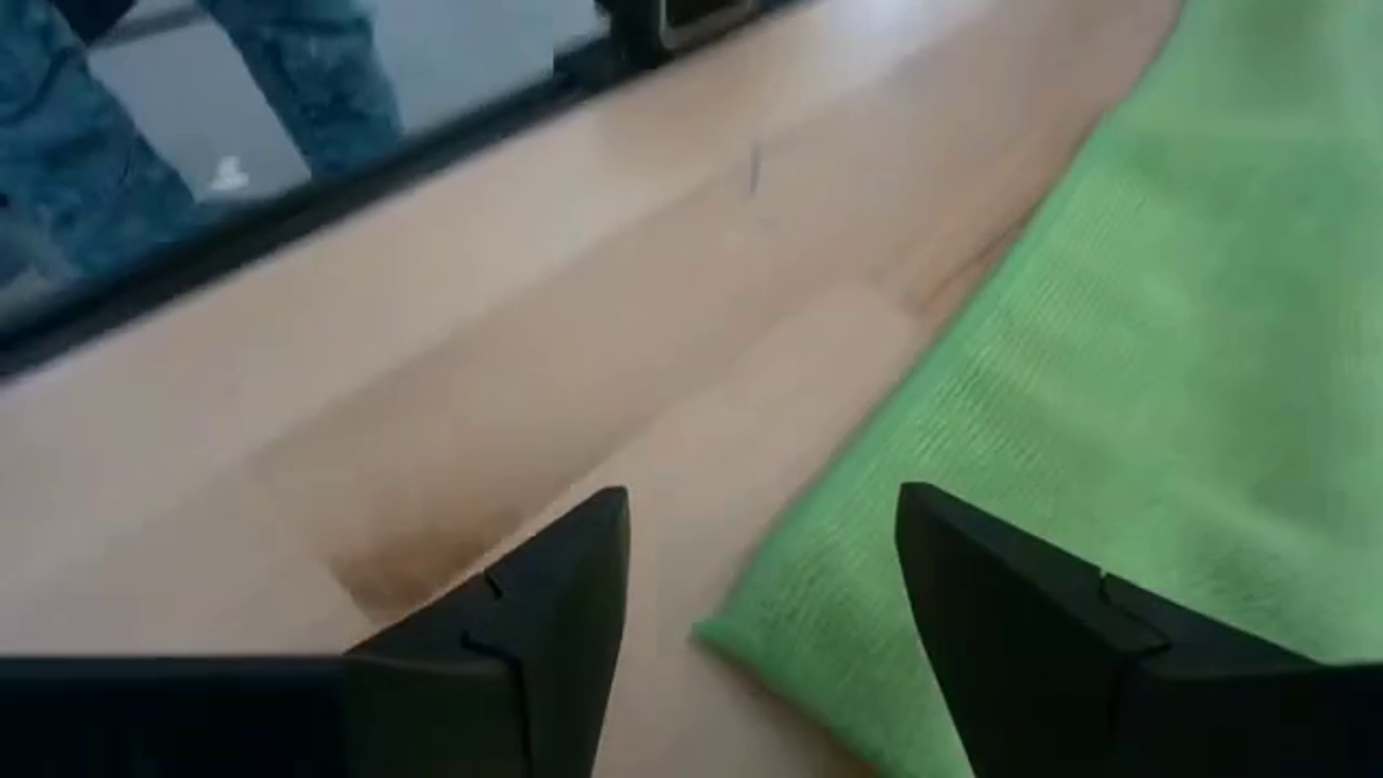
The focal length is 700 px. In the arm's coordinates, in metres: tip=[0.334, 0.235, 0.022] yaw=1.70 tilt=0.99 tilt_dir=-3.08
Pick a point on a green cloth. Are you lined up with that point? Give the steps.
Green cloth: at (1139, 400)
Going straight down, the gripper lands at: (733, 589)
Error right in the picture ≈ 0.103 m
Error up in the picture ≈ 0.051 m
Picture right, in the arm's axes = (cos(yaw), sin(yaw)) = (cos(1.70), sin(1.70)) = (-0.129, 0.992)
Picture up, in the arm's axes = (-sin(yaw), cos(yaw)) = (-0.992, -0.129)
Move = error right × picture right + error up × picture up = 0.103 × (-0.129, 0.992) + 0.051 × (-0.992, -0.129) = (-0.064, 0.096) m
Goal = tip + move = (0.334, 0.235) + (-0.064, 0.096) = (0.270, 0.331) m
Distance to move = √((-0.064)² + 0.096²) = 0.115 m
Lined up (within 0.02 m)? 0.115 ≥ 0.02, so no
